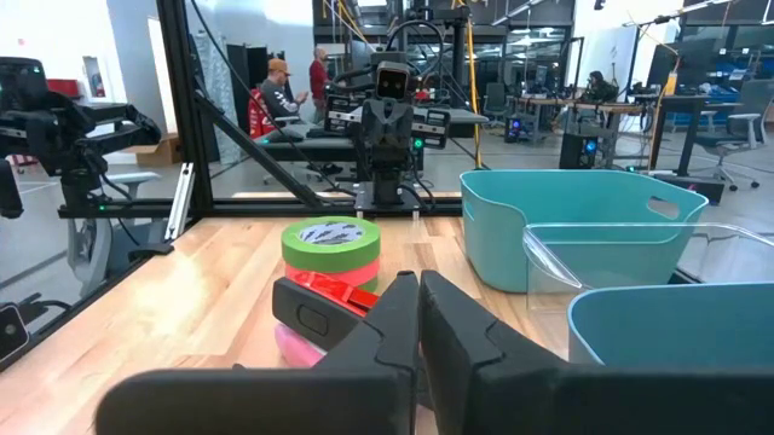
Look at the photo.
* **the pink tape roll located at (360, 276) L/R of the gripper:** left
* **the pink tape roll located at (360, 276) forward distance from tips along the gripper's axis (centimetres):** 32.0
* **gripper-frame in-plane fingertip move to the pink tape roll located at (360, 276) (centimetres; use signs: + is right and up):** [-3.9, -17.1]
